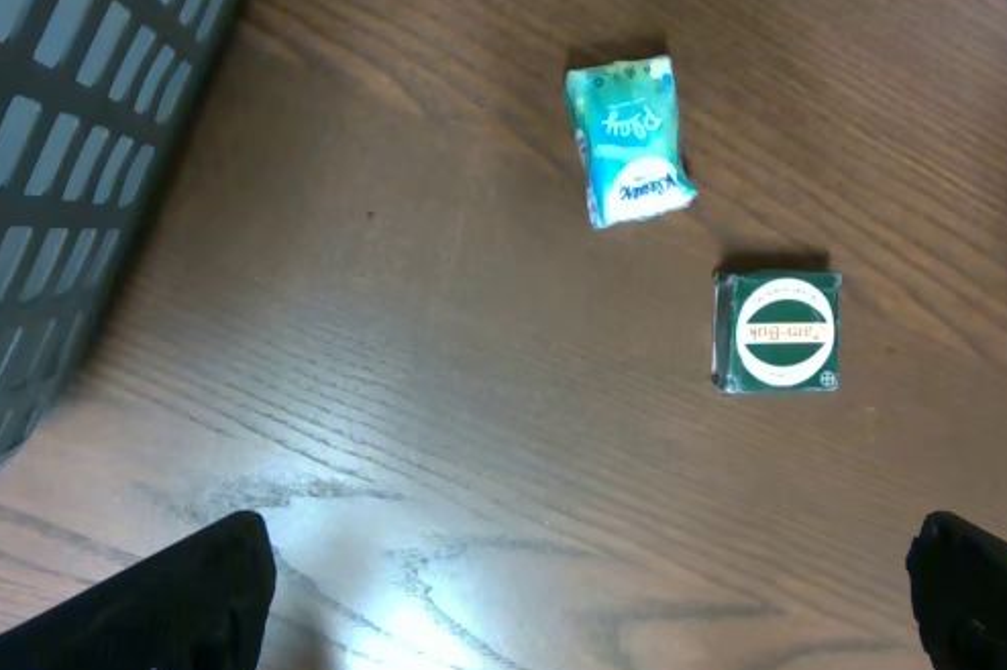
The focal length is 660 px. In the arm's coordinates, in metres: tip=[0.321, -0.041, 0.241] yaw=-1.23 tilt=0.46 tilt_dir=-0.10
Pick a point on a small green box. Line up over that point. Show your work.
Small green box: at (777, 306)
Spot straight below the gripper: (480, 363)
Gap right in the image ≈ 0.149 m
Gap up in the image ≈ 0.032 m
Image right, in the arm's axes = (cos(yaw), sin(yaw)) = (cos(-1.23), sin(-1.23)) = (0.334, -0.942)
Image up, in the arm's axes = (-sin(yaw), cos(yaw)) = (0.942, 0.334)
Move = gap right * image right + gap up * image up = 0.149 * (0.334, -0.942) + 0.032 * (0.942, 0.334) = (0.080, -0.130) m
Target = tip + move = (0.321, -0.041) + (0.080, -0.130) = (0.401, -0.171) m
Length of the move = sqrt(0.080^2 + (-0.130)^2) = 0.153 m
Lined up before moving (within 0.02 m)? 0.153 >= 0.02, so no
